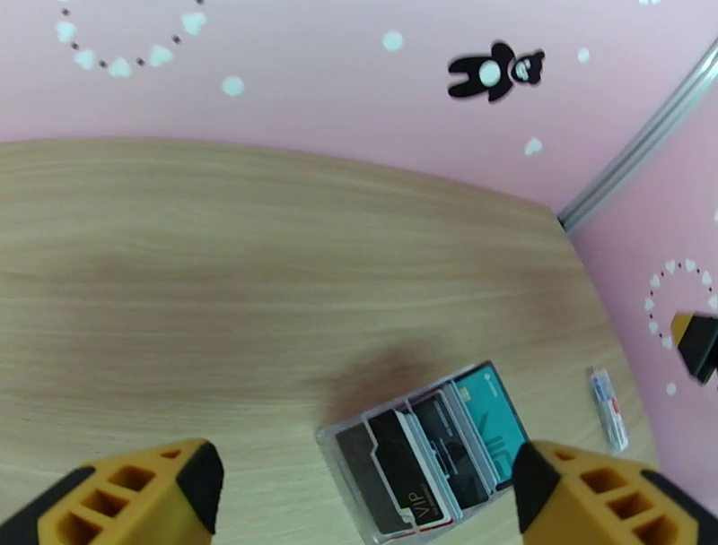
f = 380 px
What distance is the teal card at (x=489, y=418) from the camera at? 25 centimeters.
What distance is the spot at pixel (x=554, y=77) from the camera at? 41 centimeters.
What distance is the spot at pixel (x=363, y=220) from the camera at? 41 centimeters.
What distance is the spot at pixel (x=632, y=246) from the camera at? 59 centimeters.
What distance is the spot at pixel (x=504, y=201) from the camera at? 59 centimeters.
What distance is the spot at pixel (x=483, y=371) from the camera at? 26 centimeters.
